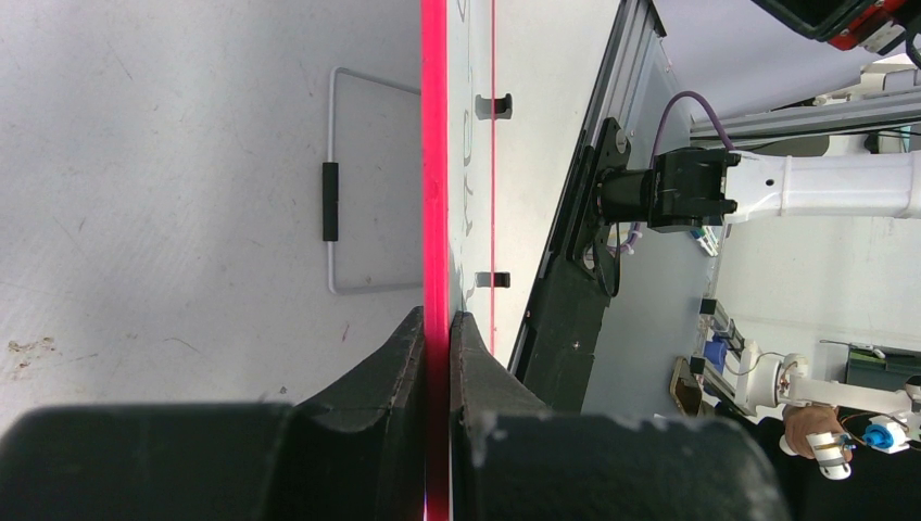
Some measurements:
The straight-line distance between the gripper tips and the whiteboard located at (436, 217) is 4.7 centimetres.
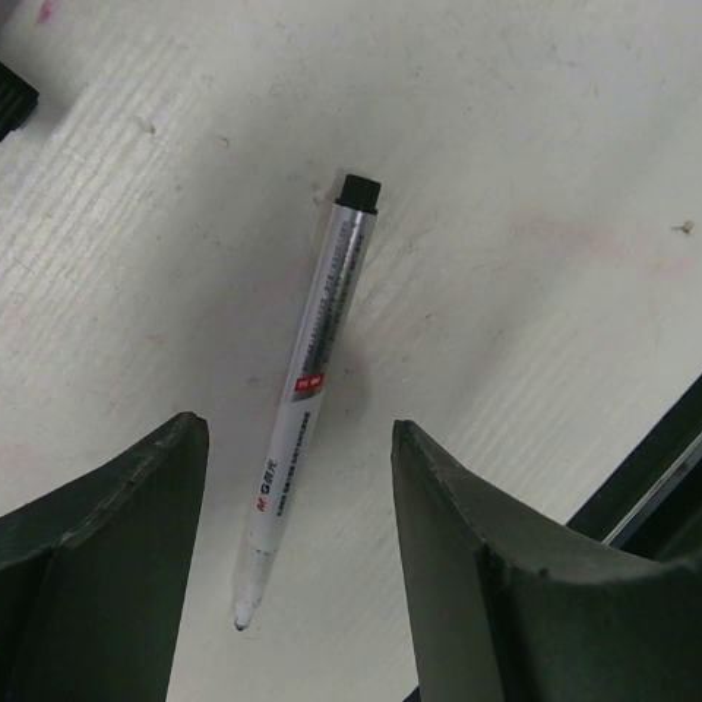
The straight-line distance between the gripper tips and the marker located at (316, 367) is 2.1 centimetres.
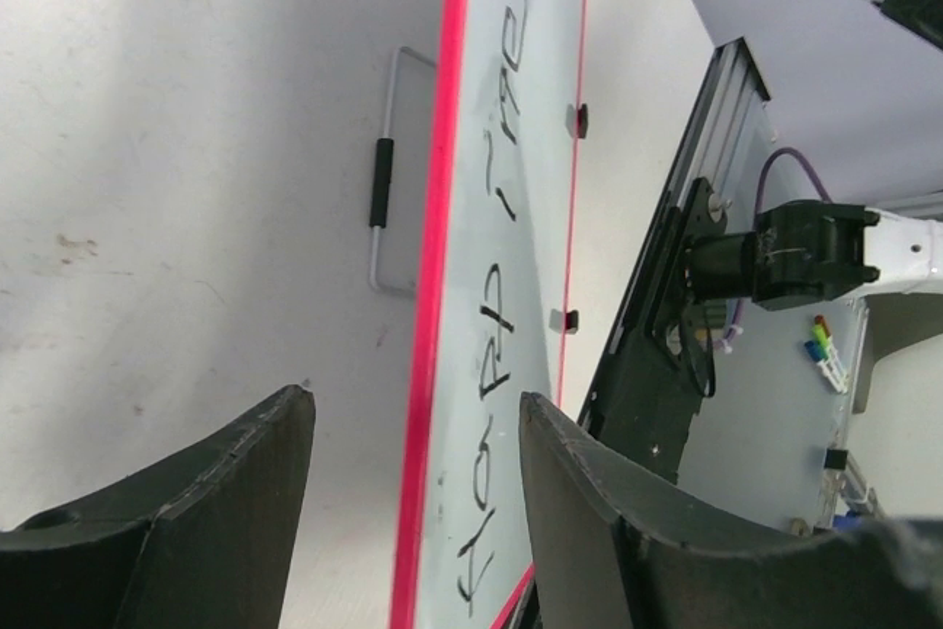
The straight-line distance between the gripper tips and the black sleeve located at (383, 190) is 24.6 centimetres.
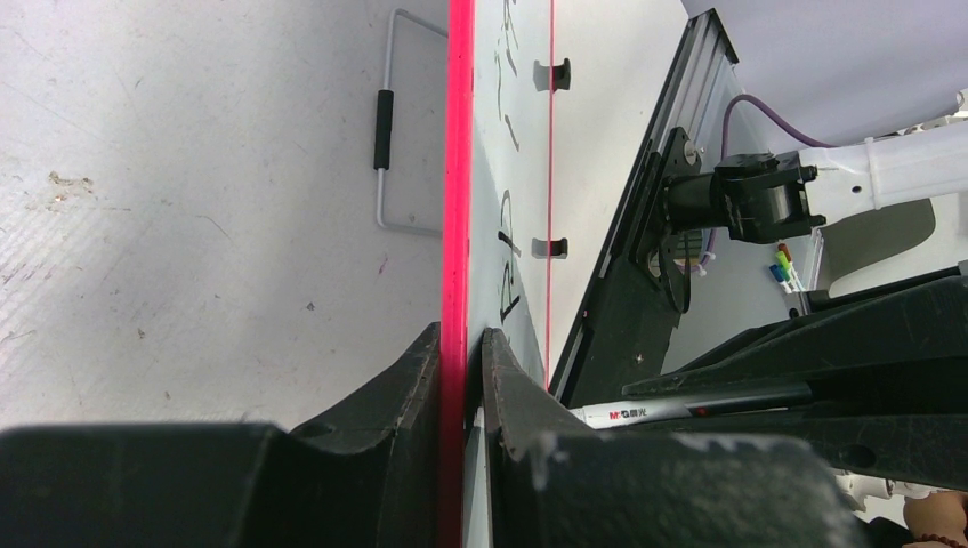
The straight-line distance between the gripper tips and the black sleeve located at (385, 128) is 22.6 centimetres.
